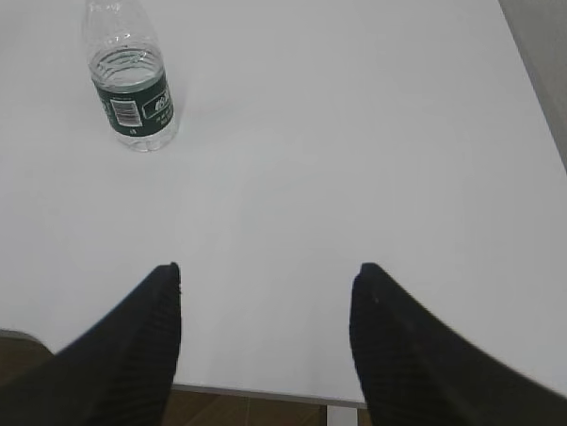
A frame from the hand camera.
Query: Along the approach vector, what's the offset from the TCP to the bottle? Report lengths in inches. No need to be exact. Reply in plain English.
Result: The bottle is 10 in ahead.
Query: Does reaching the bottle mean moving the hand left or right? Reply in plain English.
Result: Should be left.
Query: Camera frame question: should the TCP go up or down to point at the bottle? Reply in plain English.
Result: Should be up.
